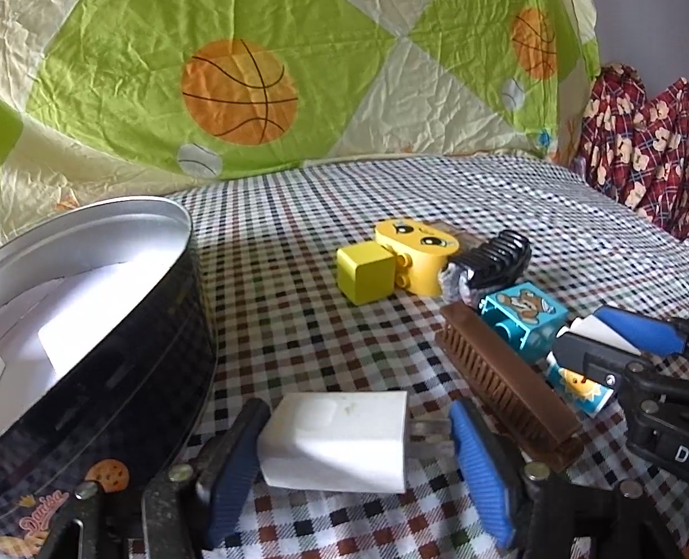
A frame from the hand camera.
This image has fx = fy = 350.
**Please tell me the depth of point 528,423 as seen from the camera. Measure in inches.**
roughly 4.5 inches

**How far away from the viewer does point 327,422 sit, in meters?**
roughly 0.102 meters

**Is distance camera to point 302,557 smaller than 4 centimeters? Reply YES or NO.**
NO

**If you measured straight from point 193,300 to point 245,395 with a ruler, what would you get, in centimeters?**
roughly 5.2 centimeters

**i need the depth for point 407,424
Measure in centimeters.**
roughly 9.9 centimeters

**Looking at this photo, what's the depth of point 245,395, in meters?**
roughly 0.154 meters

